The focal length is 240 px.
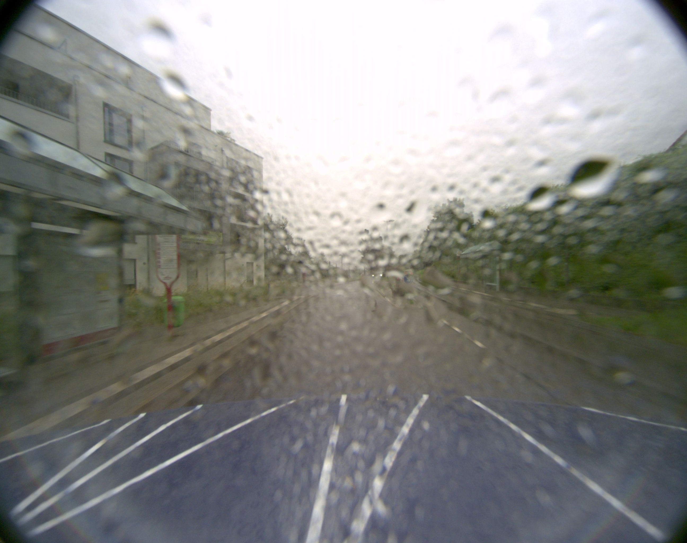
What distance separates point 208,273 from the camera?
1975 centimetres

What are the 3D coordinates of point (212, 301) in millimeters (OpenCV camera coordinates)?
(-6136, 1245, 11191)

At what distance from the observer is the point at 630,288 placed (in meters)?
7.94

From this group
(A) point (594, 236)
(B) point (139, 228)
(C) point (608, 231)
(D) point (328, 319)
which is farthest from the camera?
(A) point (594, 236)

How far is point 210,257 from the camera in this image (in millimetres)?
19809

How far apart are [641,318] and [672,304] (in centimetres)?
168

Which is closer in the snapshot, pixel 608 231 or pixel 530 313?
pixel 530 313

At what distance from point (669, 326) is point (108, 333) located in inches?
459

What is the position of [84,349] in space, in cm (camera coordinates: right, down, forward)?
(-424, 123, 393)

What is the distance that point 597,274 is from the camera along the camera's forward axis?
30.9 ft

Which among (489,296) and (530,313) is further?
(489,296)

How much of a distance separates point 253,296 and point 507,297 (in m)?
13.9

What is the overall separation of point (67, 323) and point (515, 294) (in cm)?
1694

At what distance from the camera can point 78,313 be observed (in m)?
3.85

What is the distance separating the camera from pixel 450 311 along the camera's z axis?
9572 millimetres

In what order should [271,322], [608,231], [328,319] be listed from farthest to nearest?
[608,231]
[328,319]
[271,322]

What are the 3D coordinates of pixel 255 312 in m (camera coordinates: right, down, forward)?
(-3.63, 1.58, 9.81)

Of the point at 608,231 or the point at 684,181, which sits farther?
the point at 608,231

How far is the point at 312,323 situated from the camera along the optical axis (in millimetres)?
8029

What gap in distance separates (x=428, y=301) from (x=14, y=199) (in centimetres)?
1241

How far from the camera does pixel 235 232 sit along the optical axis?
26.1m

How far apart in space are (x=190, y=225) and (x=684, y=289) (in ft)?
40.4

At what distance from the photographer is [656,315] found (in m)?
6.38
